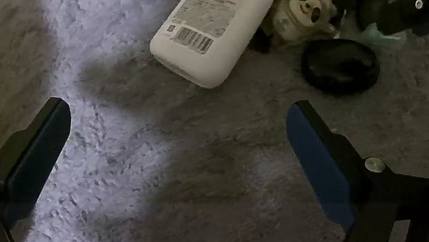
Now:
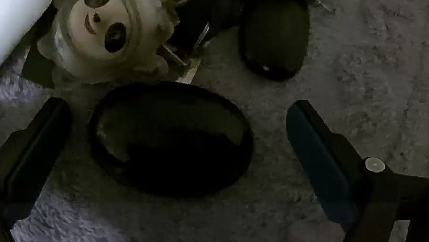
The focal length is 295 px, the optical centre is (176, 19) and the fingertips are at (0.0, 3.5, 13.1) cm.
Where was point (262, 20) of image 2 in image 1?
[367, 6]
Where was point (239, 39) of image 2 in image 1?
[356, 18]
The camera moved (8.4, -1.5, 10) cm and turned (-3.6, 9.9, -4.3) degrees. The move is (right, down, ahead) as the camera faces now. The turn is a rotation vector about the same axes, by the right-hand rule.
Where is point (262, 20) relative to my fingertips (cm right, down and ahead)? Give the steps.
In image 1: (367, 6)
Lens distortion: too large to triangulate
Depth ≈ 13.8 cm
Right of the camera ≈ 4.2 cm
Down from the camera ≈ 0.1 cm
From the fingertips = (right, down, depth) - fingertips = (4.2, 0.1, 13.8) - (0.0, 3.5, 13.1) = (4.2, -3.4, 0.7) cm
Would closing now pinch that exact spot? no
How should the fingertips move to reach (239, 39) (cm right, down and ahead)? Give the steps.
In image 1: (356, 18)
Lens distortion: too large to triangulate
Depth ≈ 13.6 cm
Right of the camera = (x - centre x) × depth / focal length = (239 - 176) × 13.6 / 295 = 2.9 cm
Down from the camera = (y - centre y) × depth / focal length = (39 - 19) × 13.6 / 295 = 0.9 cm
From the fingertips = (right, down, depth) - fingertips = (2.9, 0.9, 13.6) - (0.0, 3.5, 13.1) = (2.9, -2.6, 0.5) cm
Would closing now pinch that exact spot? no
